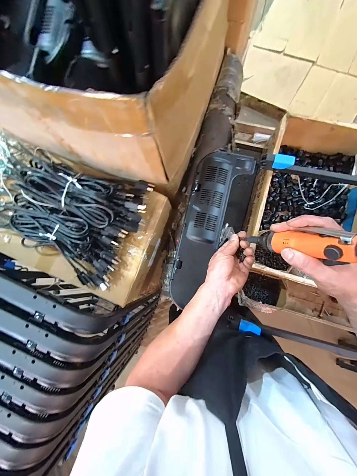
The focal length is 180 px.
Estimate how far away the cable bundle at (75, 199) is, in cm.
49.0
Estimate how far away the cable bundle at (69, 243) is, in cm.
51.0
